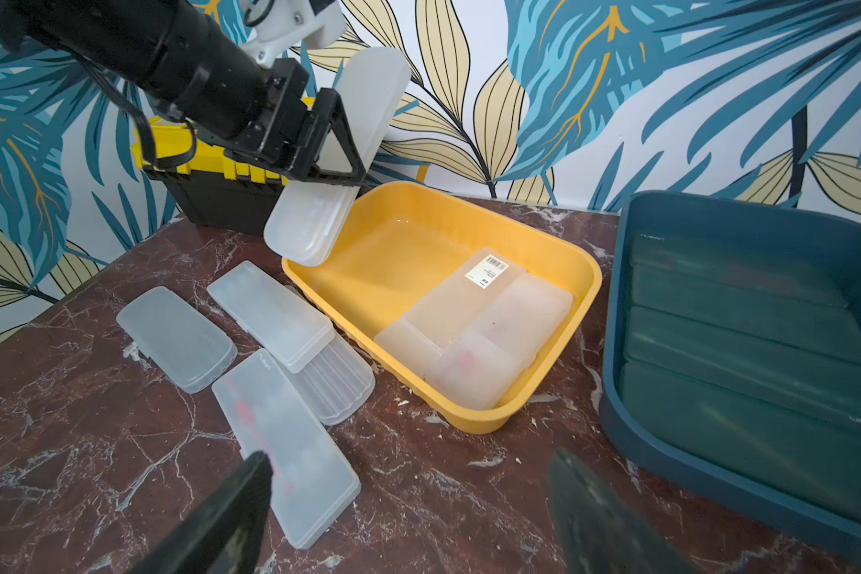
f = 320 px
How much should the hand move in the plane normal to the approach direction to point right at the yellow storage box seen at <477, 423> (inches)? 2.2 in right / 5.0 in down
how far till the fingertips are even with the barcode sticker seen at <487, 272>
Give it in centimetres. 32.8 cm
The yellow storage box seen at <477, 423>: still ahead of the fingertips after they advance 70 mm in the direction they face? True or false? true
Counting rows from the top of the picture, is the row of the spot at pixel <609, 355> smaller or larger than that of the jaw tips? smaller
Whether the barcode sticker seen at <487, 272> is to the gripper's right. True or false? true
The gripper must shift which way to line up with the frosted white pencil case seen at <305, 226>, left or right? left
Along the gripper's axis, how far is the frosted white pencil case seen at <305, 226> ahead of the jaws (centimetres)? 25.3 cm
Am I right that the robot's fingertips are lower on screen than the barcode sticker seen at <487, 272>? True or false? true
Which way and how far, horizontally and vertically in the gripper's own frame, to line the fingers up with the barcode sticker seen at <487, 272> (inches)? 4.0 in right / 3.6 in down
